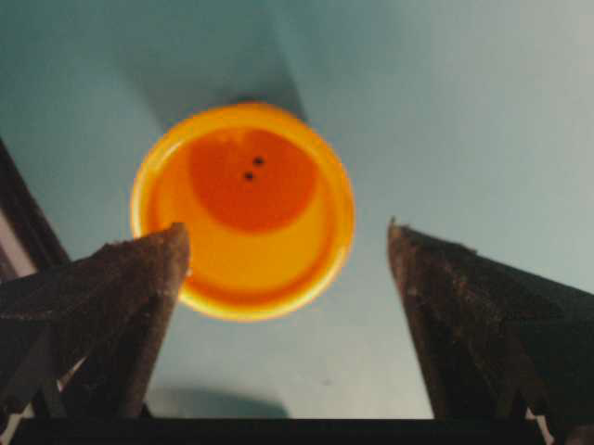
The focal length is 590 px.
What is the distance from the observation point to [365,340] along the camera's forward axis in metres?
0.24

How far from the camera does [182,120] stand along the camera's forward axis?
21.6 cm

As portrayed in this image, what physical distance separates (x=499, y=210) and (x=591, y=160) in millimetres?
42

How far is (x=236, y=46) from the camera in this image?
0.694ft

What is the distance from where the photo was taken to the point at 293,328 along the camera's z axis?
0.24 m

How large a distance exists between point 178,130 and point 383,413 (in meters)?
0.16

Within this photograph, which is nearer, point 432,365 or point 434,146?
point 432,365

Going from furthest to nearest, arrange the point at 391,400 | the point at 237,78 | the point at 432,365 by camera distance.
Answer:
1. the point at 391,400
2. the point at 237,78
3. the point at 432,365

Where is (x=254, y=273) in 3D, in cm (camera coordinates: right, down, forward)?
(-1.0, 1.8, 19.2)

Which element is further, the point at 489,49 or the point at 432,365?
the point at 489,49

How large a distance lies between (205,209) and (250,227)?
0.057 feet

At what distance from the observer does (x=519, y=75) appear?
22.4 centimetres

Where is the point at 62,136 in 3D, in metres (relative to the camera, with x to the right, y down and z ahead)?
(-0.081, -0.030, 0.213)

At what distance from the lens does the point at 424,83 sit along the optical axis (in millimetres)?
222

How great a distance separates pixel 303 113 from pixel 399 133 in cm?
3.8

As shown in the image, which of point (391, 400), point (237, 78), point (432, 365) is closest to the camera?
point (432, 365)

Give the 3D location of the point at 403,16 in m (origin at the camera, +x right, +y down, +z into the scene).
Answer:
(0.043, -0.074, 0.215)

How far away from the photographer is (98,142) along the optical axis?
21.4 centimetres

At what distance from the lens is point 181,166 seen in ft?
0.67

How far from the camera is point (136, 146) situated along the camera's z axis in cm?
21.6

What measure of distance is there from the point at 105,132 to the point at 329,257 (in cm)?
9.7

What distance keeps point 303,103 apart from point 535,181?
0.10 meters
